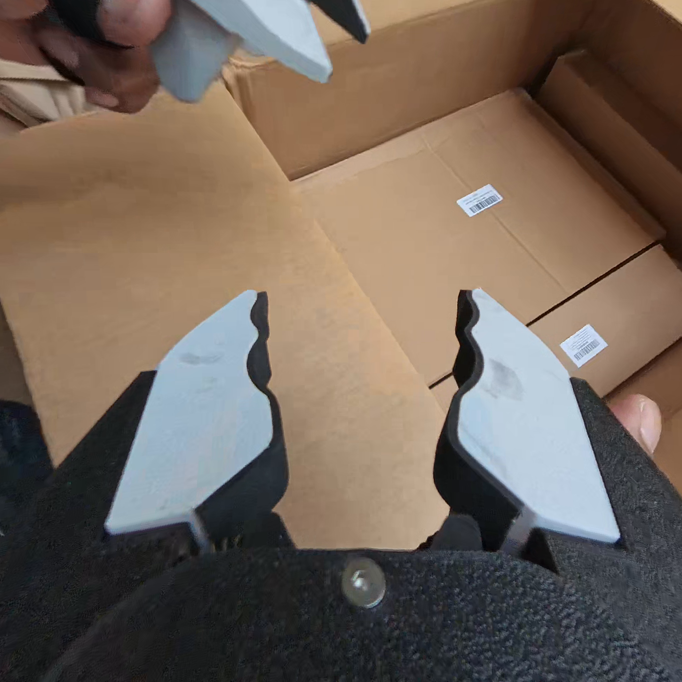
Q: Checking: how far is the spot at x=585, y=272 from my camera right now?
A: About 45 cm.
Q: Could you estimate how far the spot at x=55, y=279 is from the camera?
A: About 25 cm.
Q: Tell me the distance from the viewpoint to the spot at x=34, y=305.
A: About 24 cm.
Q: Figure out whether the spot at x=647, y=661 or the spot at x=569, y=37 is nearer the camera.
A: The spot at x=647, y=661.
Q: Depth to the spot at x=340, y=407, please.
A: About 23 cm.
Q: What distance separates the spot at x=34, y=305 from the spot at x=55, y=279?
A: About 2 cm.
